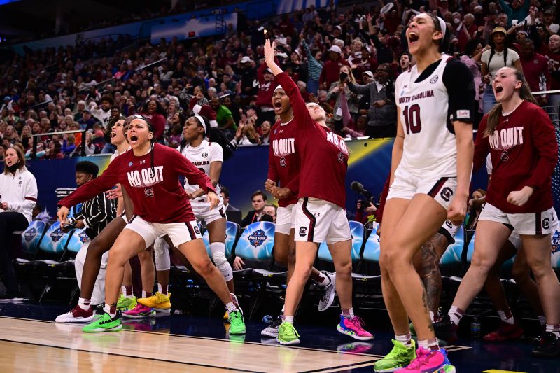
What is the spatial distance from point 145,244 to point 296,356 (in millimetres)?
1909

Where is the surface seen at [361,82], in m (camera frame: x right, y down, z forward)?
(1.35, -1.72, 11.20)

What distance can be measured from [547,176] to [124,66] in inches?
728

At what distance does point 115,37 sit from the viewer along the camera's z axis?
26266 millimetres

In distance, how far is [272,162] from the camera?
593 centimetres

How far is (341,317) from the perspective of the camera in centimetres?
567

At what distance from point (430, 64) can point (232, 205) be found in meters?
6.24

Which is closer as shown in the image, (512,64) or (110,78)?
(512,64)

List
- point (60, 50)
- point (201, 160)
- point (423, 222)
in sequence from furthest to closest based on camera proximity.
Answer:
point (60, 50), point (201, 160), point (423, 222)

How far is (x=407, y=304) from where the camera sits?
3664 millimetres

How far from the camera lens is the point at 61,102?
18.5 meters

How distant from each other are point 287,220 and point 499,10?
795cm

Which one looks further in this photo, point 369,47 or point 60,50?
point 60,50

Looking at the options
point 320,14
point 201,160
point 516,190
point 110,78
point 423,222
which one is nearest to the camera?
point 423,222

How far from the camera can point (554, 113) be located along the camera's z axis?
7633 millimetres

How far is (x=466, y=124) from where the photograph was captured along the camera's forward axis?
3643 millimetres

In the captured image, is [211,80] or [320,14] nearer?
[211,80]

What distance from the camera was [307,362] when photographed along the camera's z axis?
4355 millimetres

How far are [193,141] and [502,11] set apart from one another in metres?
7.08

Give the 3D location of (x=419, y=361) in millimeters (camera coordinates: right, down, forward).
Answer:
(755, 946, 3654)

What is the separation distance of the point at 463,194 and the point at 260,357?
183cm

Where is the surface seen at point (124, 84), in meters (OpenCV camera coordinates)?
(-4.49, -2.95, 19.48)

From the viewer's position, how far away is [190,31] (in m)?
23.4
